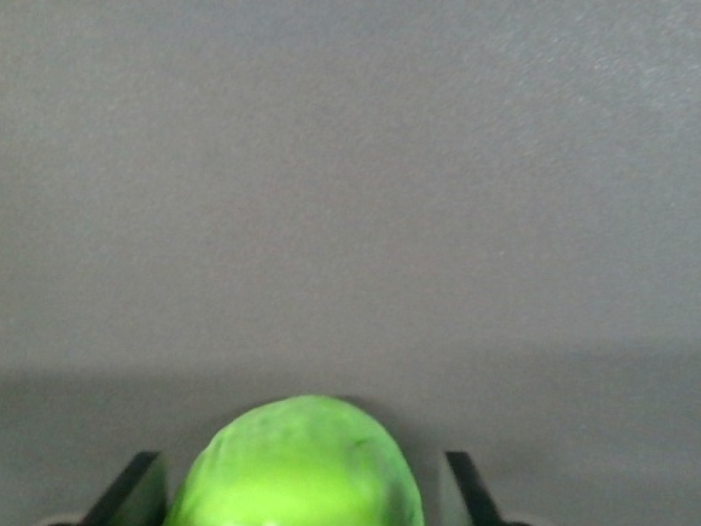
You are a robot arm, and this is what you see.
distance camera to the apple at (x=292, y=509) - 125 mm
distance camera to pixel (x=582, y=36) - 172 mm
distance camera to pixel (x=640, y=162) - 174 mm
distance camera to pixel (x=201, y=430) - 179 mm
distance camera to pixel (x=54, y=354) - 177 mm
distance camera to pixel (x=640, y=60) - 172 mm
